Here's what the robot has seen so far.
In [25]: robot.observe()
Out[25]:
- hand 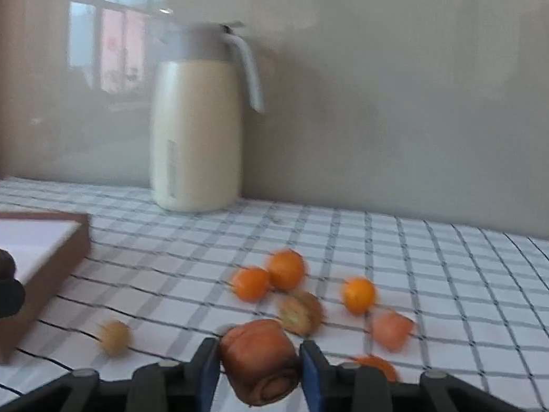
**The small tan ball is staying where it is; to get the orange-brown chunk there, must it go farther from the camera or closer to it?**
Farther.

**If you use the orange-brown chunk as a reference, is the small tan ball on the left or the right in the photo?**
Left.

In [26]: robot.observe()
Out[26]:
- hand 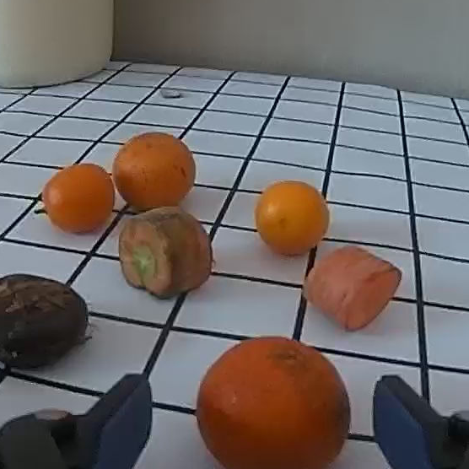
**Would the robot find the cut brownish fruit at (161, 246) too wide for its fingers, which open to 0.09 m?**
No.

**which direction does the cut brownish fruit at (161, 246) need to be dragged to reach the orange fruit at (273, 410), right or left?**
Right.

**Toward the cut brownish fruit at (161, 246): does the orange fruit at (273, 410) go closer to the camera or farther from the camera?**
Farther.

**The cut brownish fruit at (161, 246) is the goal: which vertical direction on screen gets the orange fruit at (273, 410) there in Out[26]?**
Up.

